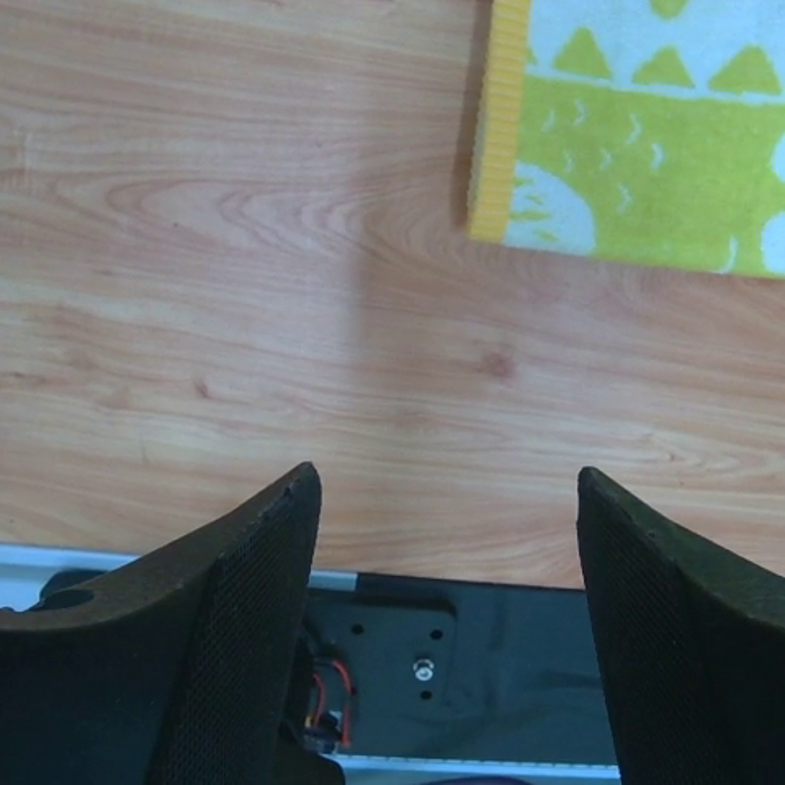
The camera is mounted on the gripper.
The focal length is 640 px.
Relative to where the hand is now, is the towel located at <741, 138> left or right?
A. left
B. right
B.
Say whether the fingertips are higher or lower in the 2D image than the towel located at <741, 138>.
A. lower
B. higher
A.
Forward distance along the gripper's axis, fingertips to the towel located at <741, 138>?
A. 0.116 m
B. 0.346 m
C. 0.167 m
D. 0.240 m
C.
